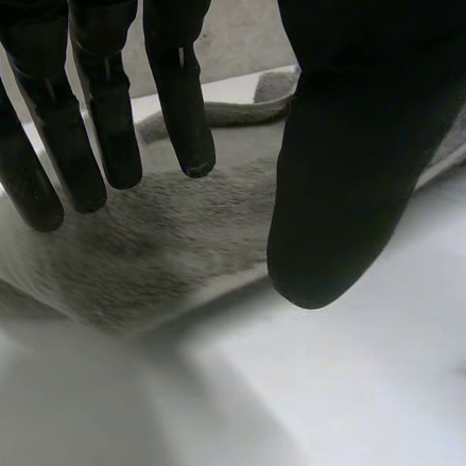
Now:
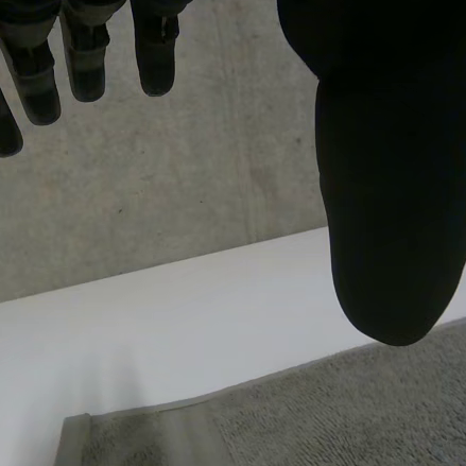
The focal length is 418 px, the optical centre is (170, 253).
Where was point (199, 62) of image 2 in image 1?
out of view
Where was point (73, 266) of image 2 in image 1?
out of view
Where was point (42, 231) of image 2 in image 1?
out of view
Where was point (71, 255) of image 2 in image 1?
out of view
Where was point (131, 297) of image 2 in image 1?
out of view
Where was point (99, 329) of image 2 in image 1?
out of view
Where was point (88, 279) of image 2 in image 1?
out of view
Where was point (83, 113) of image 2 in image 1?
out of view
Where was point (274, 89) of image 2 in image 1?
out of view
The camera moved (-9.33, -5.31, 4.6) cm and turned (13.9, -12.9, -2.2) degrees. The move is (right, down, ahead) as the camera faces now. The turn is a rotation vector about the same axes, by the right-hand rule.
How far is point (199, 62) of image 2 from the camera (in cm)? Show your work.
Match in image 1: out of view, so can't triangulate
Depth ≈ 62.3 cm
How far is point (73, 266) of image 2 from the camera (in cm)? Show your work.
Match in image 1: out of view, so can't triangulate
Depth ≈ 65.9 cm
